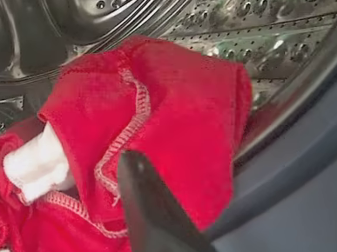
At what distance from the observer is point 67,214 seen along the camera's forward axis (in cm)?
17.3

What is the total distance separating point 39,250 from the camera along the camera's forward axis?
17.6 cm

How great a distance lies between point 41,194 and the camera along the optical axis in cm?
17.2

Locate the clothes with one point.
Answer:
(156, 113)

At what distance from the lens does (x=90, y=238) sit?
0.573ft
